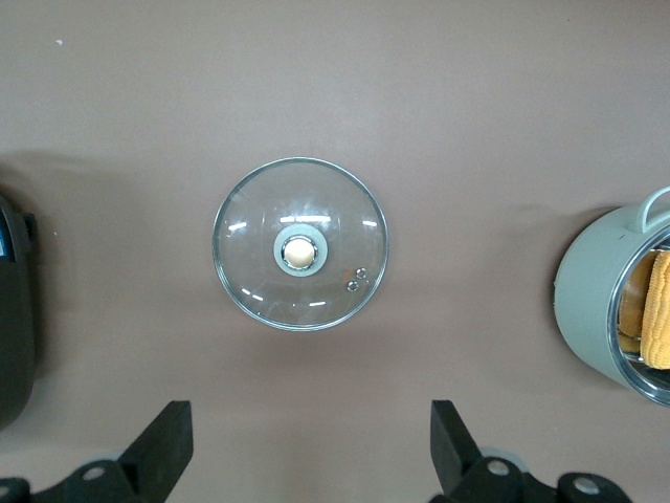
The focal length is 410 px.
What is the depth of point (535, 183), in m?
0.560
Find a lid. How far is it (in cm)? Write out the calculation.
Location: (300, 238)
Edges: (238, 183), (361, 306)
Size in pixels = √((361 - 238)² + (306 - 183)²) = 174 px
Physical size ≈ 23.8 cm
Depth = focal length × physical size / size in pixels = 410 × 23.8 / 174 = 56.1 cm
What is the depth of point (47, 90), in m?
0.521
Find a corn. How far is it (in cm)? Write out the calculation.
Location: (654, 350)
Edges: (655, 259), (655, 368)
Size in pixels = 368 - 259 = 109 px
Physical size ≈ 13.4 cm
Depth = focal length × physical size / size in pixels = 410 × 13.4 / 109 = 50.4 cm
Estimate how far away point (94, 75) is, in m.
0.520
